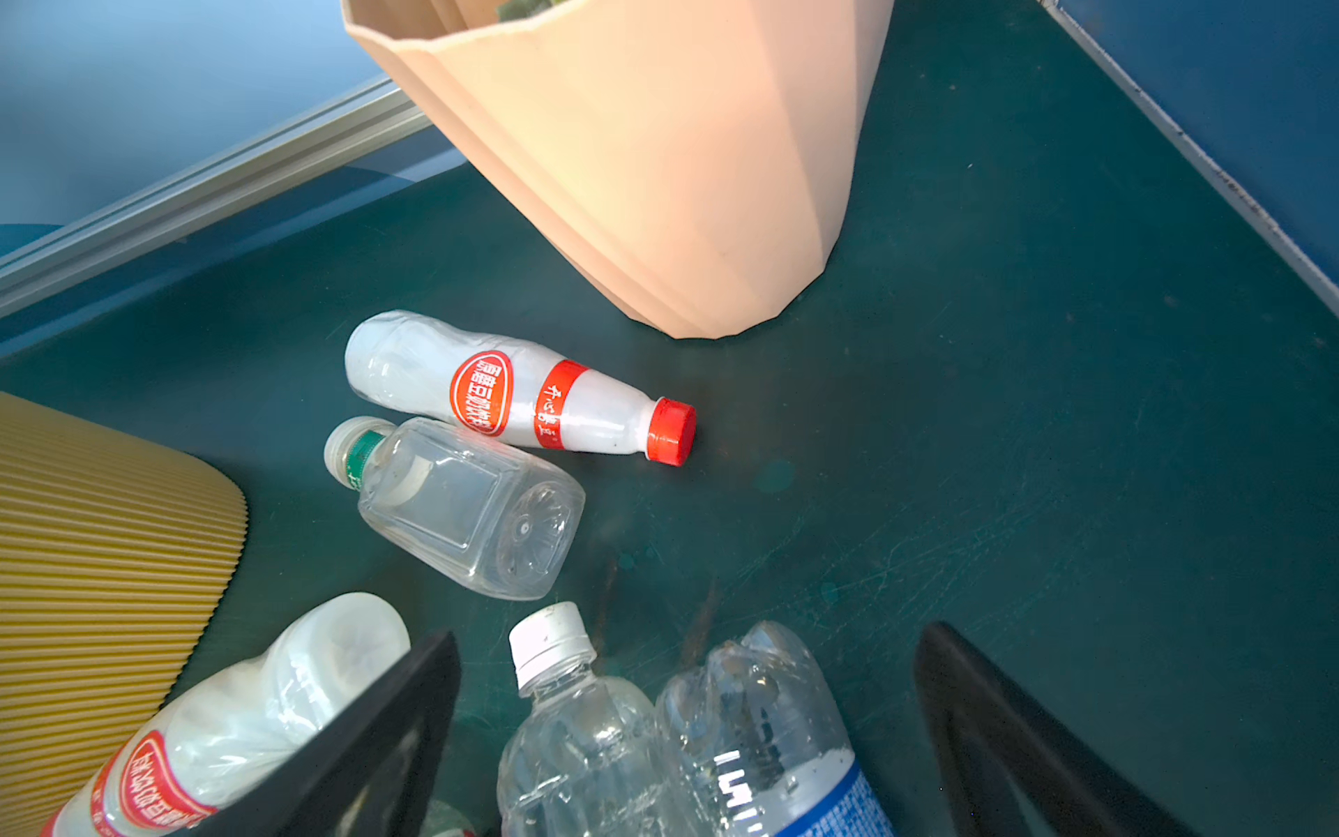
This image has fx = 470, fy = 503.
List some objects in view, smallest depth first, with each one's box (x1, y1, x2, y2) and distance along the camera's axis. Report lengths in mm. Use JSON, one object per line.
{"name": "beige plastic bin", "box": [343, 0, 893, 338], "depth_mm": 149}
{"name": "clear plastic bottle", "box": [657, 621, 893, 837], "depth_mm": 152}
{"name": "clear plastic bottle", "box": [497, 602, 711, 837], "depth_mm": 160}
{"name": "clear plastic bottle", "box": [324, 416, 585, 600], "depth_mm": 198}
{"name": "white plastic bottle", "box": [43, 592, 410, 837], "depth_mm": 204}
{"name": "white plastic bottle", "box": [345, 310, 696, 466], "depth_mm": 240}

